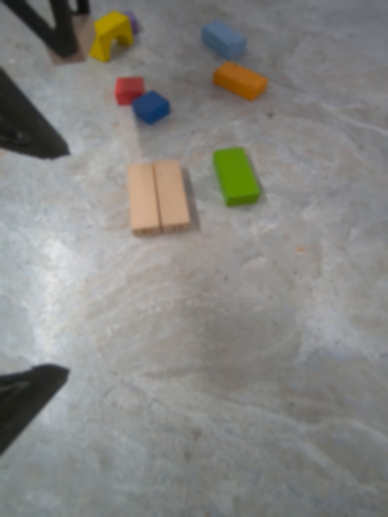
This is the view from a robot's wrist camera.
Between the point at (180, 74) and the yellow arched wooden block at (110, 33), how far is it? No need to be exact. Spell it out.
four inches
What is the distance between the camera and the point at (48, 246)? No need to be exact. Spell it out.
eight inches
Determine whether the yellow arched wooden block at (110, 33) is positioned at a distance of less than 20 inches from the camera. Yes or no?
yes
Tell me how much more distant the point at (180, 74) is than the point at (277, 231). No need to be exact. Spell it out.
three inches
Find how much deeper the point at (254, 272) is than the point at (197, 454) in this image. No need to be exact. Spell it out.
two inches
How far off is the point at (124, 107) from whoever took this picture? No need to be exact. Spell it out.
eleven inches
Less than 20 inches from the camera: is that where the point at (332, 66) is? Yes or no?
yes
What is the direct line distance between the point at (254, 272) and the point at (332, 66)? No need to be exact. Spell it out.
twelve inches
